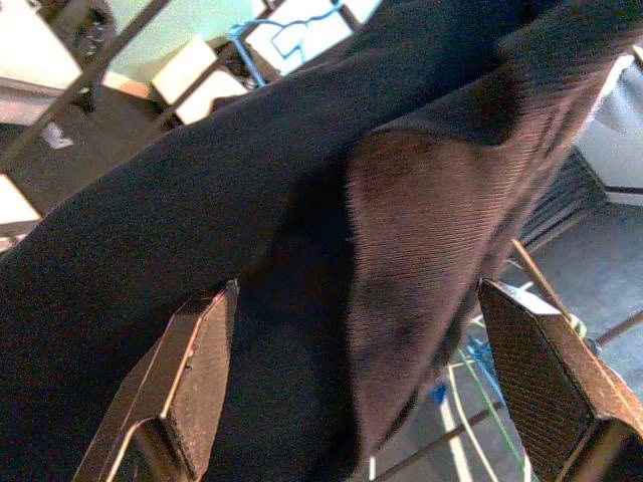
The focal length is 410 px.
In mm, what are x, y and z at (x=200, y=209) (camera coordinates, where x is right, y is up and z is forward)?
(-32, 7, 105)

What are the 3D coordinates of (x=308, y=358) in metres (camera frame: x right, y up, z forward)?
(-0.003, -0.034, 0.109)

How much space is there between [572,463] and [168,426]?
73mm

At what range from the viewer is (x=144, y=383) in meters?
0.071

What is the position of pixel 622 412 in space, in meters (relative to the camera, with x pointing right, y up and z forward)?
(0.048, -0.029, 0.065)

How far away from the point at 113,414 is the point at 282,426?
1.95 inches

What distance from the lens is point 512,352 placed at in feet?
0.299

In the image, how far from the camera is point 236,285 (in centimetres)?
10.0

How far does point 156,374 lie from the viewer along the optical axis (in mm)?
73

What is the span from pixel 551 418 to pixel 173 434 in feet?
0.226

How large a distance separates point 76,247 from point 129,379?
0.047m

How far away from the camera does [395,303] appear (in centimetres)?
10.5

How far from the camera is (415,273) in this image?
0.341 feet

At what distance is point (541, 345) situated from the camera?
0.079m

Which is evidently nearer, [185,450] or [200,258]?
[185,450]

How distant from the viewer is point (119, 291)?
0.342 feet

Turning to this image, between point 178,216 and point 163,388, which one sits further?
point 178,216

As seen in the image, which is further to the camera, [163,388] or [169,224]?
[169,224]

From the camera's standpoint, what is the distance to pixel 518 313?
9.0 cm
